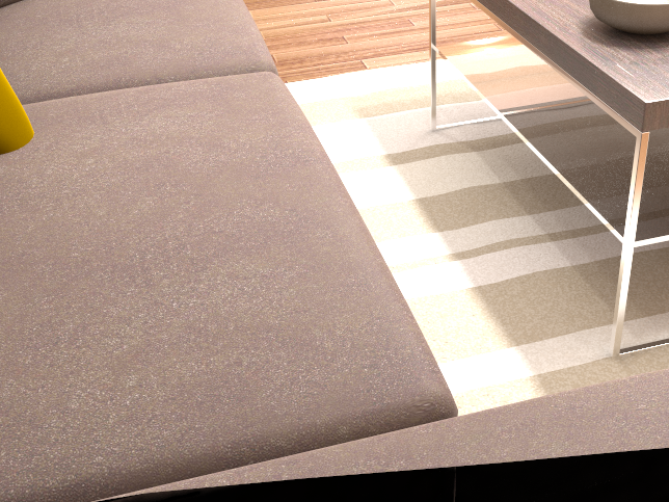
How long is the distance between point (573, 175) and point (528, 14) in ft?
1.15

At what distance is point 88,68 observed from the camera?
1785 mm

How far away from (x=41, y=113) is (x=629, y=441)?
1156 mm

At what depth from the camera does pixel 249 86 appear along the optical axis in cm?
168

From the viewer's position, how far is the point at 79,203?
4.22ft

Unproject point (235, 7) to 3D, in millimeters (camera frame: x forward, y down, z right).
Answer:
(2070, -546, -222)

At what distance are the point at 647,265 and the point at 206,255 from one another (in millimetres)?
1255

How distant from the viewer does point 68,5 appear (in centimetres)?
205

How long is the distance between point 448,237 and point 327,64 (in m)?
1.20

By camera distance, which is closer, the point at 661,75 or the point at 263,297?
the point at 263,297

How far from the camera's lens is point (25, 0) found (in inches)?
82.0

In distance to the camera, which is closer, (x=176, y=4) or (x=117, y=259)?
(x=117, y=259)

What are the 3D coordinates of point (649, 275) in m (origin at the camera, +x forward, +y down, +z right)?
(2.04, 0.06, 0.71)

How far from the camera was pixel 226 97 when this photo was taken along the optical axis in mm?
1631

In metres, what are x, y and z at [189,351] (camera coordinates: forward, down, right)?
(1.03, 0.11, -0.16)

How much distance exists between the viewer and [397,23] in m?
3.53

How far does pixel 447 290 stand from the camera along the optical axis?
2047 millimetres

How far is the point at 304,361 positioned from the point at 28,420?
29cm

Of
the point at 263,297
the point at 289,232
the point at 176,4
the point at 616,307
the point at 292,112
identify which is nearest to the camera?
the point at 263,297

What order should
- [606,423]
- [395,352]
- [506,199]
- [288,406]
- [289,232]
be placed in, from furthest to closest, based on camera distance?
1. [506,199]
2. [289,232]
3. [395,352]
4. [288,406]
5. [606,423]

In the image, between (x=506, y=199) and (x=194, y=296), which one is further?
(x=506, y=199)

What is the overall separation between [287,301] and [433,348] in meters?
0.84

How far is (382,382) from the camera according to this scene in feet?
3.23
